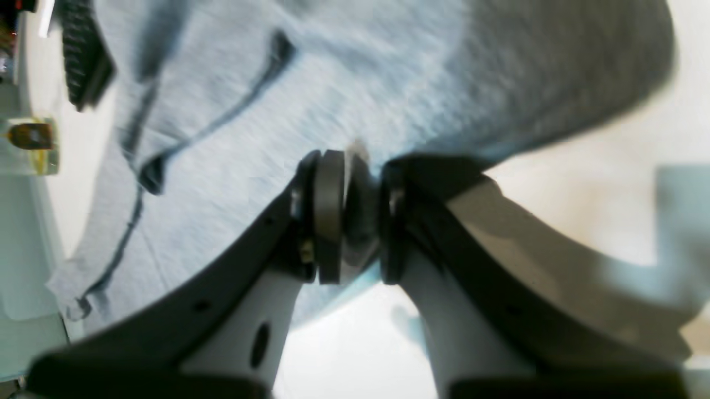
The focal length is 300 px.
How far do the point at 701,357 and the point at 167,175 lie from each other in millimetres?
295

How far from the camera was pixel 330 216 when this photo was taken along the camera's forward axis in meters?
0.09

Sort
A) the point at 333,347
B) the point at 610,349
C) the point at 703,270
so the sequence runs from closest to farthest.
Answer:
the point at 610,349, the point at 703,270, the point at 333,347

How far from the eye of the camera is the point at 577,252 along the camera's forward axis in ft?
0.34

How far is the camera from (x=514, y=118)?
97mm

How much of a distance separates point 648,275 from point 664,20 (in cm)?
7.5

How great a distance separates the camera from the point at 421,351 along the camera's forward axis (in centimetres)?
13.9

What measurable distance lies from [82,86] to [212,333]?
0.41m

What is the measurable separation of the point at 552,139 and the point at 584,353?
0.07 metres

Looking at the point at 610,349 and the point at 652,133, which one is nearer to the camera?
the point at 610,349

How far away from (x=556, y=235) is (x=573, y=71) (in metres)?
0.05

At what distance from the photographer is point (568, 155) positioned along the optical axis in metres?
0.10

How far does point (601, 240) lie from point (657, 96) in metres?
0.04

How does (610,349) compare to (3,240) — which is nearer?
(610,349)

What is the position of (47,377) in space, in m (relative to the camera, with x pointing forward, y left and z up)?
(0.040, 0.042, -0.024)

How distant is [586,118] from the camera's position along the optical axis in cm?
9.0

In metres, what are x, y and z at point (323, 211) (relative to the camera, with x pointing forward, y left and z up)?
(0.089, 0.009, -0.003)

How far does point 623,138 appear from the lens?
92mm

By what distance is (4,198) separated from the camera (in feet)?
1.93

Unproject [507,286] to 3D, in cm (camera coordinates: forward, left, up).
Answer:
(6.2, -3.1, -1.8)

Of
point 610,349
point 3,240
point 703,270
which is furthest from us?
point 3,240

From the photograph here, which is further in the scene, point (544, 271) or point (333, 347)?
point (333, 347)

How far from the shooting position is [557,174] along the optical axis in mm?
102
